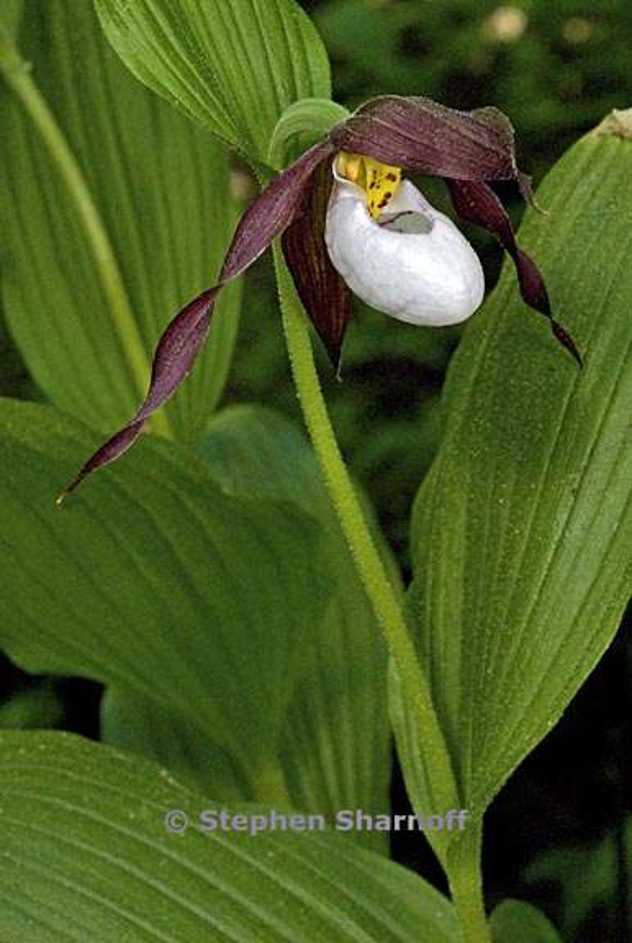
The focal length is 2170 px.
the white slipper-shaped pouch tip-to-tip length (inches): 1
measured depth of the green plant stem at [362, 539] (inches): 14
